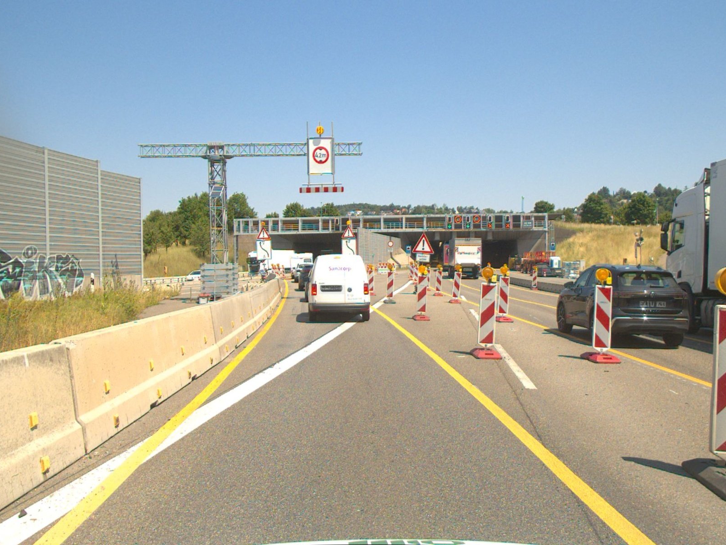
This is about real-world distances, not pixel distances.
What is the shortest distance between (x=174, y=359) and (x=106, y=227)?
88.2 feet

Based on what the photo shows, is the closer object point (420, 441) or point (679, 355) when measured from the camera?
point (420, 441)

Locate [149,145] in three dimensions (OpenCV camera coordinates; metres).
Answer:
(-9.51, -5.40, 32.62)

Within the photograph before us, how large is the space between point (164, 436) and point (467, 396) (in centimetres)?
376

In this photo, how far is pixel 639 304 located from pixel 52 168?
24.9 m

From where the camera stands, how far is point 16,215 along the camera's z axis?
27319mm

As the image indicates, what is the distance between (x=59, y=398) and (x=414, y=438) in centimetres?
305

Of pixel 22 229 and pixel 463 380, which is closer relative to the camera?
pixel 463 380

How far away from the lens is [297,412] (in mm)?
7854

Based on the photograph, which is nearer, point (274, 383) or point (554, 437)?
point (554, 437)

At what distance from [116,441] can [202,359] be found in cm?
408

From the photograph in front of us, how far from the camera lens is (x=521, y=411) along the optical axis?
801cm

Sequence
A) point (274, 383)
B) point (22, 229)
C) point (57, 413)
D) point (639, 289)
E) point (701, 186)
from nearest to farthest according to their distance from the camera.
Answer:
point (57, 413), point (274, 383), point (639, 289), point (701, 186), point (22, 229)

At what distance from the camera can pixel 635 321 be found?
13629 mm

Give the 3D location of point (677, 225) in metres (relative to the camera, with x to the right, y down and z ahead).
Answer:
(8.28, -1.17, 19.21)

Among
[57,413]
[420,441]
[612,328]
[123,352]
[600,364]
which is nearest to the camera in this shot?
[57,413]

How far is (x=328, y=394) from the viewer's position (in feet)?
29.4

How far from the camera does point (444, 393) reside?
907cm

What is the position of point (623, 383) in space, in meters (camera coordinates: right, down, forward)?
(3.53, 1.43, 9.89)

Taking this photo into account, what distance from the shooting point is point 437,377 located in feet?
34.4

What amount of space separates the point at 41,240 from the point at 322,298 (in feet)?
48.7

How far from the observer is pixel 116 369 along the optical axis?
7.02 m

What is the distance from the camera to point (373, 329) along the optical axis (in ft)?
58.8
